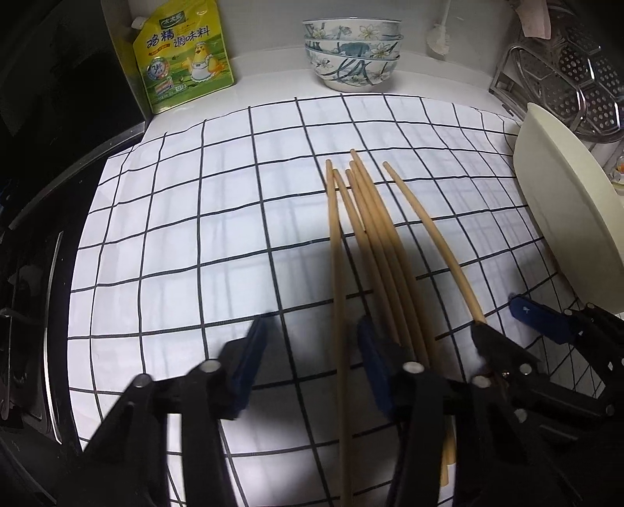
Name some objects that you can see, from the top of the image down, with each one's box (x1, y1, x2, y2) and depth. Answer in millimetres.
- floral ceramic bowl: [305, 47, 398, 92], 205 mm
- white checkered cloth: [68, 94, 603, 507], 152 mm

